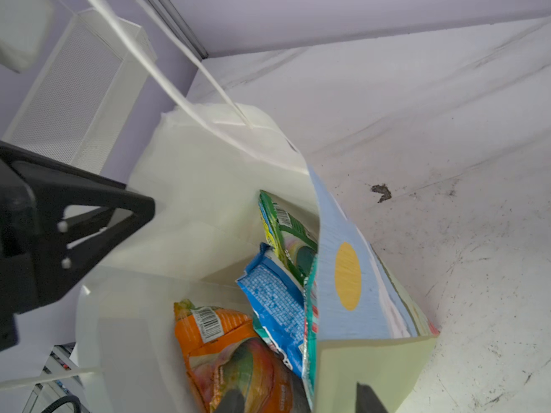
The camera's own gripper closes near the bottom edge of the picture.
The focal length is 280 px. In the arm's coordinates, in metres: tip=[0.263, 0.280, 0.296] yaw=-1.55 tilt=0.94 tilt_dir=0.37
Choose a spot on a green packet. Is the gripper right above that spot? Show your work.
Green packet: pixel (293, 243)
Where the gripper would land: (303, 397)
Error right in the picture ≈ -0.050 m
Error up in the picture ≈ 0.100 m
Picture right, in the arm's axes = (cos(yaw), sin(yaw)) = (cos(-1.55), sin(-1.55)) = (0.021, -1.000)
Picture up, in the arm's axes = (-sin(yaw), cos(yaw)) = (1.000, 0.021)
Move = error right * picture right + error up * picture up = -0.050 * (0.021, -1.000) + 0.100 * (1.000, 0.021) = (0.099, 0.052) m
Target = tip + move = (0.263, 0.280) + (0.099, 0.052) = (0.362, 0.332) m
Distance to move = sqrt(0.099^2 + 0.052^2) = 0.112 m
Lined up (within 0.02 m)? 0.112 >= 0.02, so no
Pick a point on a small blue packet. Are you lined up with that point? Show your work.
Small blue packet: pixel (268, 283)
Where the gripper would land: (303, 397)
Error right in the picture ≈ -0.063 m
Error up in the picture ≈ 0.064 m
Picture right, in the arm's axes = (cos(yaw), sin(yaw)) = (cos(-1.55), sin(-1.55)) = (0.021, -1.000)
Picture up, in the arm's axes = (-sin(yaw), cos(yaw)) = (1.000, 0.021)
Move = error right * picture right + error up * picture up = -0.063 * (0.021, -1.000) + 0.064 * (1.000, 0.021) = (0.063, 0.064) m
Target = tip + move = (0.263, 0.280) + (0.063, 0.064) = (0.326, 0.344) m
Distance to move = sqrt(0.063^2 + 0.064^2) = 0.090 m
Lined up (within 0.02 m)? 0.090 >= 0.02, so no
